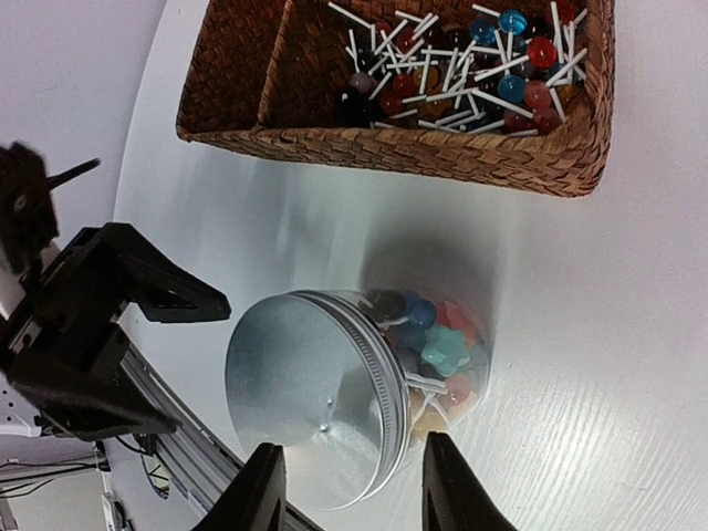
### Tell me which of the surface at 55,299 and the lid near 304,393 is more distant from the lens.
surface at 55,299

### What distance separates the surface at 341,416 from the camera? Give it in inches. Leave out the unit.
4.4

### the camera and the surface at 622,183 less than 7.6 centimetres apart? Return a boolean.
false

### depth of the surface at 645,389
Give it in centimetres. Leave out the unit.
12.9

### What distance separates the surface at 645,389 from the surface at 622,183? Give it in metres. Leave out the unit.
0.095

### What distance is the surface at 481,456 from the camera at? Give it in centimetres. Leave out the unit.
18.0

